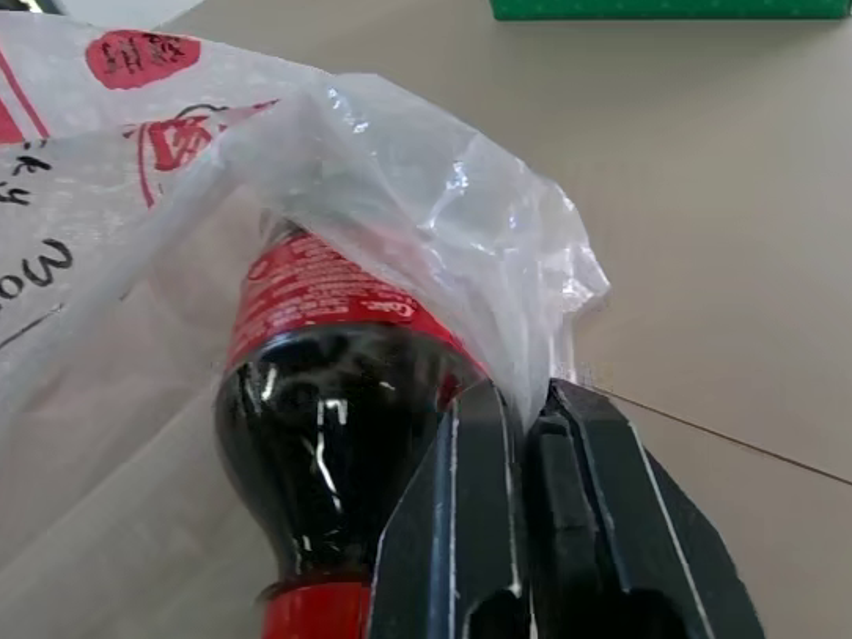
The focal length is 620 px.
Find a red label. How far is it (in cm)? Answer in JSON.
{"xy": [124, 60], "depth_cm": 18.2}
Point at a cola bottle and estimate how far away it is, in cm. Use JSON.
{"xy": [341, 375], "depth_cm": 10.9}
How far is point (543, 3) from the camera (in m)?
0.315
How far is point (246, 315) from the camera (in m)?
0.127
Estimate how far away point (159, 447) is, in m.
0.143
